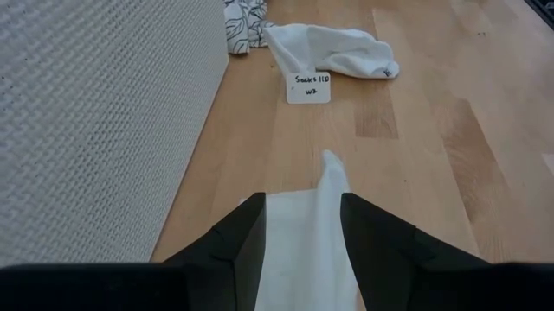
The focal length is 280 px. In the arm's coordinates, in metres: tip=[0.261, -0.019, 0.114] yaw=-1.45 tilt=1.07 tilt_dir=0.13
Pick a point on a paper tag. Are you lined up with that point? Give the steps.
Paper tag: at (308, 85)
Going straight down, the gripper lands at: (296, 286)
Gap right in the image ≈ 0.021 m
Gap up in the image ≈ 0.211 m
Image right, in the arm's axes = (cos(yaw), sin(yaw)) = (cos(-1.45), sin(-1.45)) = (0.121, -0.993)
Image up, in the arm's axes = (-sin(yaw), cos(yaw)) = (0.993, 0.121)
Move = gap right · image right + gap up · image up = 0.021 · (0.121, -0.993) + 0.211 · (0.993, 0.121) = (0.212, 0.005) m
New position = tip + move = (0.261, -0.019) + (0.212, 0.005) = (0.473, -0.014) m
Length of the move = √(0.212² + 0.005²) = 0.212 m
Lined up (within 0.02 m)? 0.212 ≥ 0.02, so no
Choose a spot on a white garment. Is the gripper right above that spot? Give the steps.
White garment: at (308, 283)
Going straight down, the gripper lands at: (296, 286)
Gap right in the image ≈ 0.008 m
Gap up in the image ≈ 0.003 m
Image right, in the arm's axes = (cos(yaw), sin(yaw)) = (cos(-1.45), sin(-1.45)) = (0.121, -0.993)
Image up, in the arm's axes = (-sin(yaw), cos(yaw)) = (0.993, 0.121)
Move = gap right · image right + gap up · image up = 0.008 · (0.121, -0.993) + 0.003 · (0.993, 0.121) = (0.004, -0.008) m
New position = tip + move = (0.261, -0.019) + (0.004, -0.008) = (0.265, -0.027) m
Length of the move = √(0.004² + (-0.008)²) = 0.009 m
Lined up (within 0.02 m)? 0.009 < 0.02, so yes
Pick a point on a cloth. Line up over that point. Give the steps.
Cloth: at (310, 47)
Going straight down, the gripper lands at: (296, 286)
Gap right in the image ≈ 0.023 m
Gap up in the image ≈ 0.251 m
Image right, in the arm's axes = (cos(yaw), sin(yaw)) = (cos(-1.45), sin(-1.45)) = (0.121, -0.993)
Image up, in the arm's axes = (-sin(yaw), cos(yaw)) = (0.993, 0.121)
Move = gap right · image right + gap up · image up = 0.023 · (0.121, -0.993) + 0.251 · (0.993, 0.121) = (0.252, 0.008) m
New position = tip + move = (0.261, -0.019) + (0.252, 0.008) = (0.513, -0.011) m
Length of the move = √(0.252² + 0.008²) = 0.252 m
Lined up before the move (within 0.02 m)? 0.252 ≥ 0.02, so no
